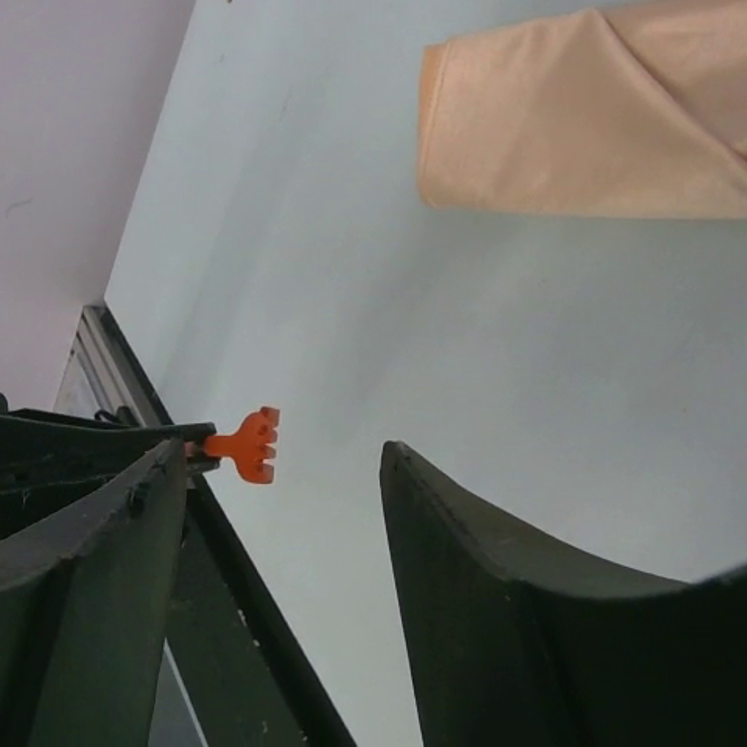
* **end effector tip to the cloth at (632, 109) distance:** 21.8 centimeters
